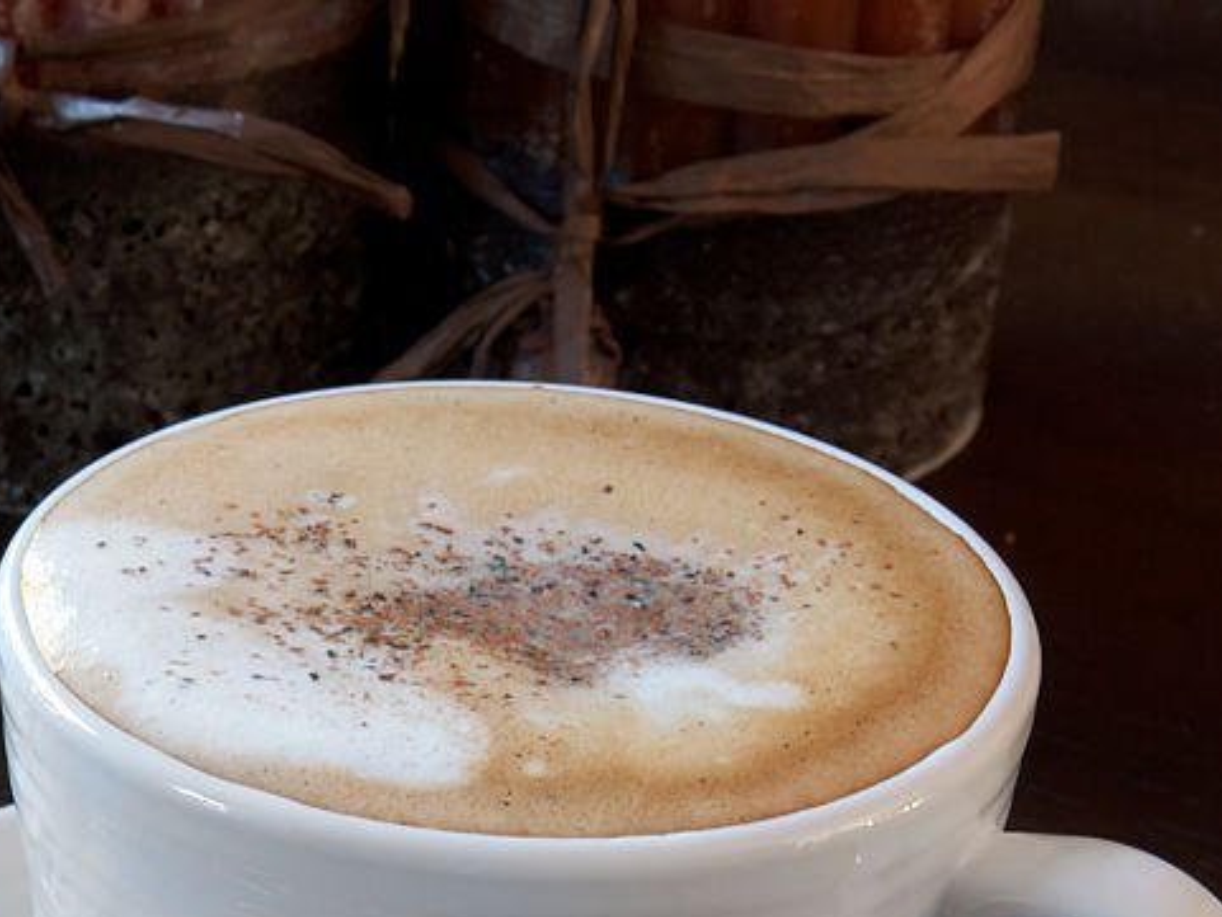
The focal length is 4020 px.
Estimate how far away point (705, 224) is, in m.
0.515
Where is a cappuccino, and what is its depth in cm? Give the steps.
Position in the image: (511, 613)
Opposite edges: (21, 580), (1004, 643)
Apparent size = sqrt((1004 - 21)^2 + (643 - 580)^2) = 985 px
Real size ≈ 8.9 cm
Depth = focal length * real size / apparent size = 4020 * 8.9 / 985 = 36.3 cm
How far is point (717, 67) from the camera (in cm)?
49.3
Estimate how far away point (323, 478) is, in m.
0.386
